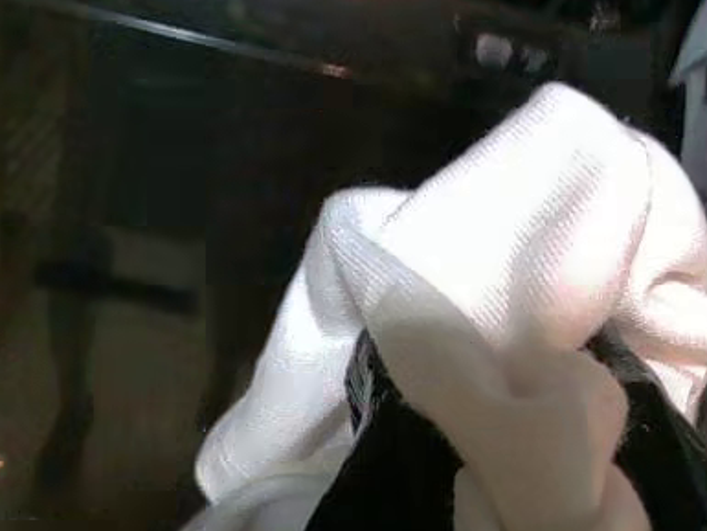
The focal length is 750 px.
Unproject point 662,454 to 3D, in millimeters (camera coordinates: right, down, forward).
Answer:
(28, 17, 64)

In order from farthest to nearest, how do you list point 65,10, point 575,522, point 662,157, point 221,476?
point 65,10, point 221,476, point 662,157, point 575,522

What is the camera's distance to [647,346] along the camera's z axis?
0.093 meters

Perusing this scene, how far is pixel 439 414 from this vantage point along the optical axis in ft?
0.201

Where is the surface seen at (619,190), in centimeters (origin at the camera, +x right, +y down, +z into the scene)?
(2.7, -0.8, 7.3)

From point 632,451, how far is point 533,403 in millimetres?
15

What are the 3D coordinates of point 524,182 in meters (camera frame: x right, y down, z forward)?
(0.017, -0.008, 0.071)

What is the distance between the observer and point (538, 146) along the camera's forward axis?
74 millimetres

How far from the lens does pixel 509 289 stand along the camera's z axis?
6.7cm

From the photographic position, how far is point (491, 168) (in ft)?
0.239

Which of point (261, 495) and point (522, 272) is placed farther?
point (261, 495)

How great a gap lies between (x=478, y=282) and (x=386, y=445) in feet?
0.056

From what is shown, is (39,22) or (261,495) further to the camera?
(39,22)

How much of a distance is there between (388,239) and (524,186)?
1.4cm

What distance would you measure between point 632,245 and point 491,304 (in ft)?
0.060

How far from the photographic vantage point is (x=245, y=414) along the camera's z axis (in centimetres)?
12.8

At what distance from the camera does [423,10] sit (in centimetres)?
32.6

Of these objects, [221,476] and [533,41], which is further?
[533,41]

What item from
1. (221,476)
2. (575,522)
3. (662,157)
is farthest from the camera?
(221,476)

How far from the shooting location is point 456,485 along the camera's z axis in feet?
0.195

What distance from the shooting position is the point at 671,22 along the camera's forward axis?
0.352 m
